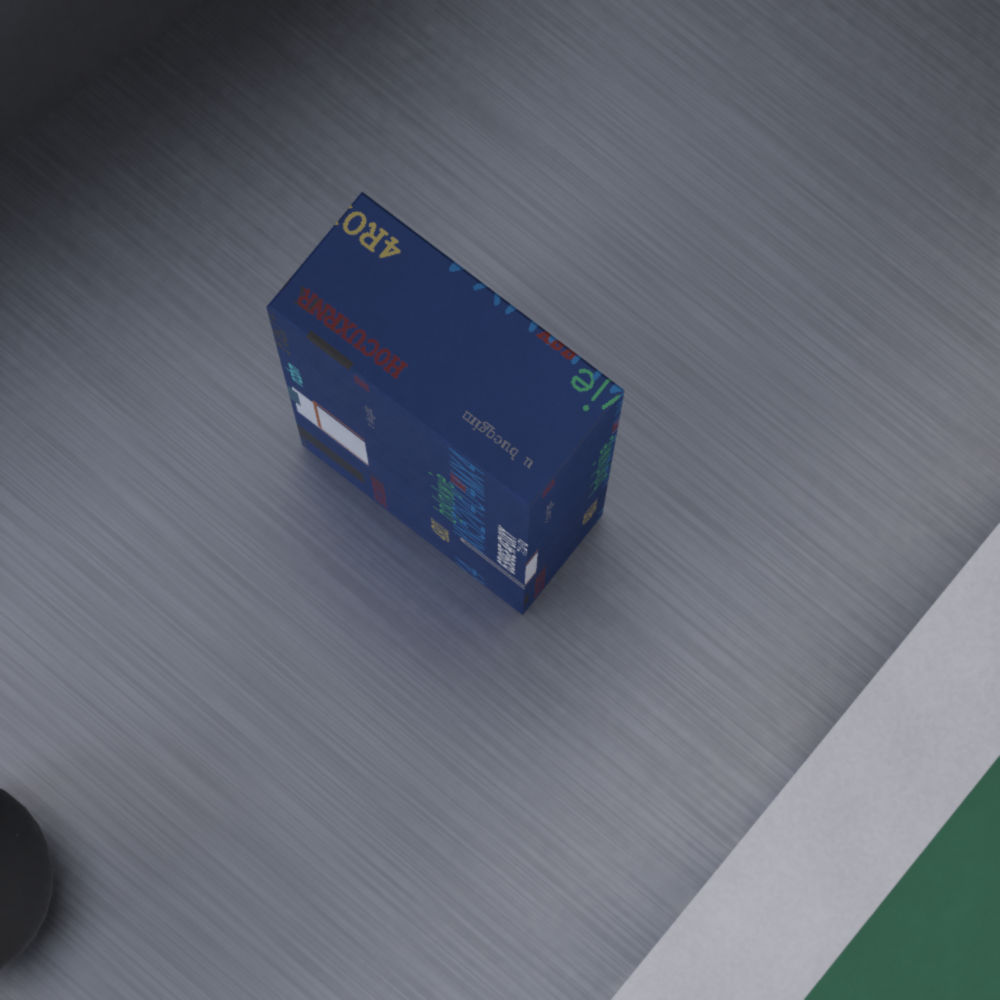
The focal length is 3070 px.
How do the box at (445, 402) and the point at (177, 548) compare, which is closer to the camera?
box at (445, 402)

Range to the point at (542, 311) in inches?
37.1

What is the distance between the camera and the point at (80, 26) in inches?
36.0

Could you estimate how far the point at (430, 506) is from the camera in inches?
34.2

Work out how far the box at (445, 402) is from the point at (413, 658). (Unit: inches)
6.4

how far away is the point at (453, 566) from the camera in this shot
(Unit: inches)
36.4

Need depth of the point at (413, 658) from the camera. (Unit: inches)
36.2

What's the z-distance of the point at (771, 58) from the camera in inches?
37.8

